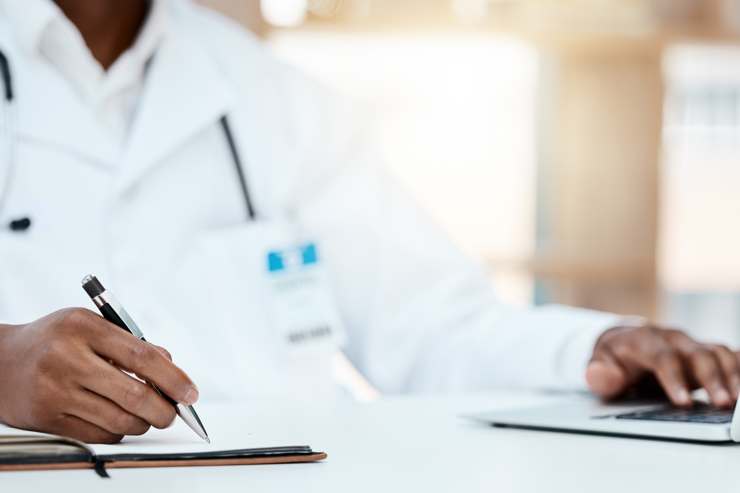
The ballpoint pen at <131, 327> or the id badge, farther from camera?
The id badge.

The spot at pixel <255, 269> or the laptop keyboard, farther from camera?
The spot at pixel <255, 269>.

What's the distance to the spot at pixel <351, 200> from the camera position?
131.1 cm.

